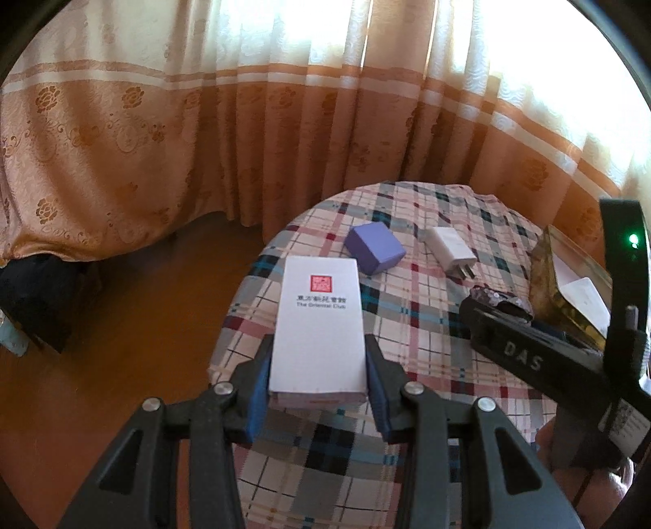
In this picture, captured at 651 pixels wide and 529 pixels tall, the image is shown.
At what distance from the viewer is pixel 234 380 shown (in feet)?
0.270

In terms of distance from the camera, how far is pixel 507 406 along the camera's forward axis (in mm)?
124

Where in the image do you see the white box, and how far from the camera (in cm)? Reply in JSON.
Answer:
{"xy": [318, 326], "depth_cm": 11.0}

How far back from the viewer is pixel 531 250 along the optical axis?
0.266 meters

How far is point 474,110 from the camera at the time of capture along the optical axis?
1.129 ft

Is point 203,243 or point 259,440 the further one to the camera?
point 203,243

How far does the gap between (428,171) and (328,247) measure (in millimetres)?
460

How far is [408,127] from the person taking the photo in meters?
0.446

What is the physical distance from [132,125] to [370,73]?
28.59 inches

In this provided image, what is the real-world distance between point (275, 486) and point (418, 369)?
11.1cm

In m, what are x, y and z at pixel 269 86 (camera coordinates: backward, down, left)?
(-0.577, -0.582, 0.148)

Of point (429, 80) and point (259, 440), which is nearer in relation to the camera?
point (259, 440)

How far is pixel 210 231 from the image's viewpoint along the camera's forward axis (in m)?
1.137

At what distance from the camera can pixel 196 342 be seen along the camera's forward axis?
788 millimetres

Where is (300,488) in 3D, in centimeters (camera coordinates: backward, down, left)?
(-8.6, 9.8, 0.9)

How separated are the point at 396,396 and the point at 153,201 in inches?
39.00

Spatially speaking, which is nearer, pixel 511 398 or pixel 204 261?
pixel 511 398

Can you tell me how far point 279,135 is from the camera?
26.97 inches
